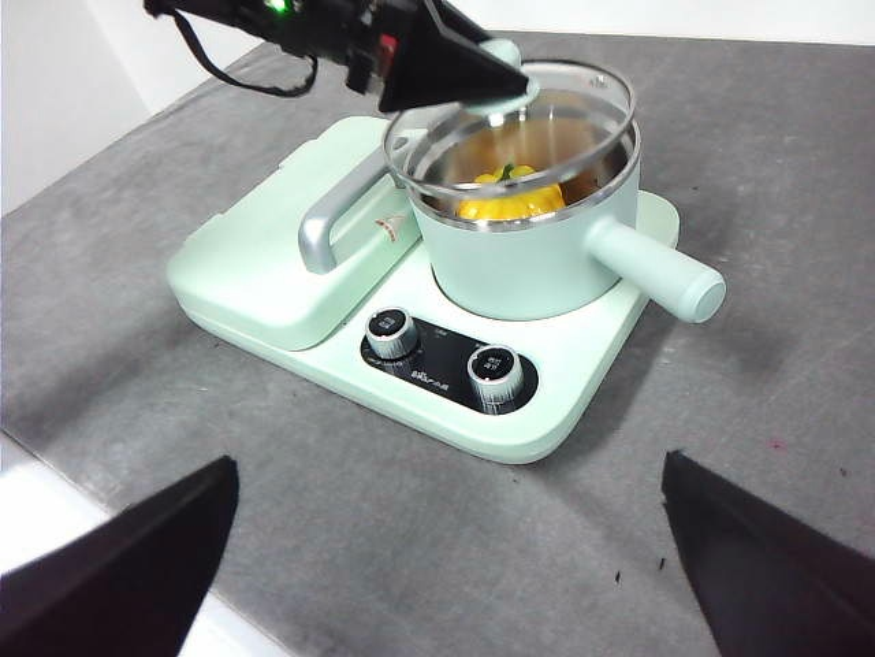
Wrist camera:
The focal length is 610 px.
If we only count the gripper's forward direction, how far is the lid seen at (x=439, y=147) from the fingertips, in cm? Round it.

35

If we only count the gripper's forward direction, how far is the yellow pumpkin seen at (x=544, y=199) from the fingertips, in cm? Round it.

27

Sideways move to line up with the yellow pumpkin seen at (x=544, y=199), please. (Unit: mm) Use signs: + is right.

57

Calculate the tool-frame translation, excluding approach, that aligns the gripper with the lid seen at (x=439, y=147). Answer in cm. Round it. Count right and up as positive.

(-1, 3)

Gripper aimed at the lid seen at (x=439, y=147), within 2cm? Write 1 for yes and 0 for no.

0

